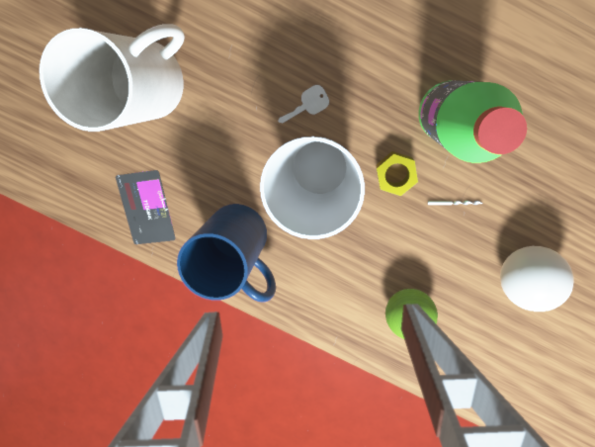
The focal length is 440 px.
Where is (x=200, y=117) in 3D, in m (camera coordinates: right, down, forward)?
(-0.105, -0.115, 0.475)

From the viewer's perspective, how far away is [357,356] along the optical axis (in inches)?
21.54

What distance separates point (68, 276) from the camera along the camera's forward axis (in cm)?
138.6

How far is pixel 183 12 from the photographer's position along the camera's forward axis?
44.4 centimetres

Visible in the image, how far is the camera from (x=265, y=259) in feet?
1.705

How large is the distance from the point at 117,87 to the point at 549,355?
1.890 feet

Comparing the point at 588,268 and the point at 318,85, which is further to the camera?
the point at 588,268

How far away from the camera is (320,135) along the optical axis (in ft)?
1.531

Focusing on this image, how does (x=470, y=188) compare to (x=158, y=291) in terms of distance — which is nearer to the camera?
(x=470, y=188)

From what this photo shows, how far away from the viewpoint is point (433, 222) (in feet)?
1.581

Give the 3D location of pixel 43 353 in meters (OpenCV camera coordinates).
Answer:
(-0.864, 0.443, 1.496)

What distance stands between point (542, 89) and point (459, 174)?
0.359ft

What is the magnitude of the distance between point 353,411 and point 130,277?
0.829 m

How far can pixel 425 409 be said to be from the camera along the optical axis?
4.553 feet

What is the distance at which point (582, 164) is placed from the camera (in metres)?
0.445

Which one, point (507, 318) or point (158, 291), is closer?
point (507, 318)

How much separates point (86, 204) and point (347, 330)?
0.349 metres
